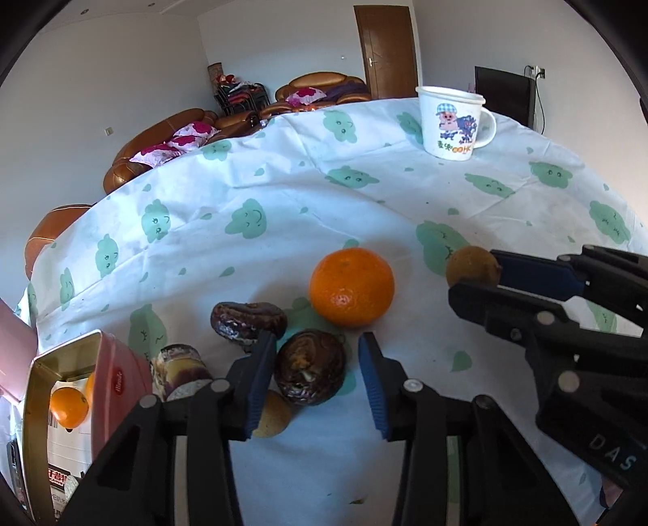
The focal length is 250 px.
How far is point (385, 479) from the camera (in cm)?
8.3
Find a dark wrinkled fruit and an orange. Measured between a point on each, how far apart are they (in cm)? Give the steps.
Dark wrinkled fruit: pixel (311, 362), depth ≈ 10.8 cm
Orange: pixel (352, 283), depth ≈ 12.6 cm
Difference in the image plane ≈ 4.1 cm
Depth difference = 12.6 - 10.8 = 1.8 cm
Distance = sqrt(difference in the image plane^2 + depth difference^2) = sqrt(4.1^2 + 1.8^2) = 4.5 cm
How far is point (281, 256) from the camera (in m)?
0.194
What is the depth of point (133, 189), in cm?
26.0
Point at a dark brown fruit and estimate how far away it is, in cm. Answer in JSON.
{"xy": [473, 264], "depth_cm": 9.5}
